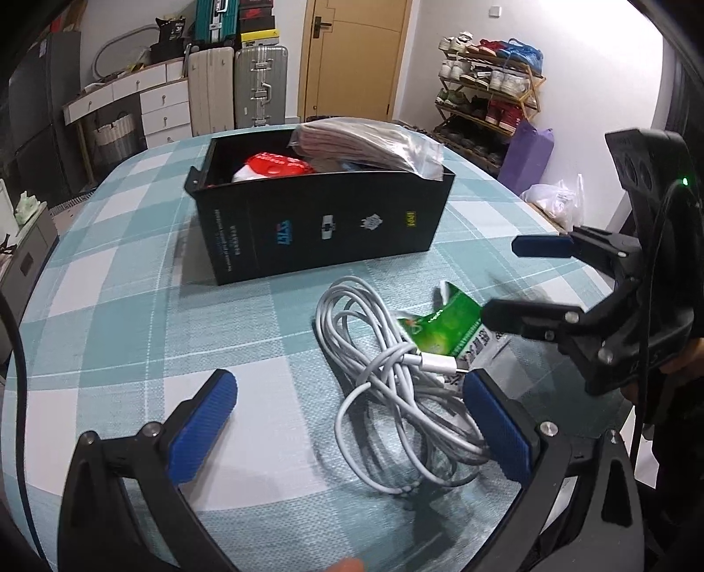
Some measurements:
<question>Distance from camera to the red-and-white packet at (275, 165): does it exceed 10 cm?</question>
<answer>yes</answer>
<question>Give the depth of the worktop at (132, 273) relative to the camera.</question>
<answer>The camera is 17.0 cm from the worktop at (132, 273).</answer>
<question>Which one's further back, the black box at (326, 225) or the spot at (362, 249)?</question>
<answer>It would be the spot at (362, 249).</answer>
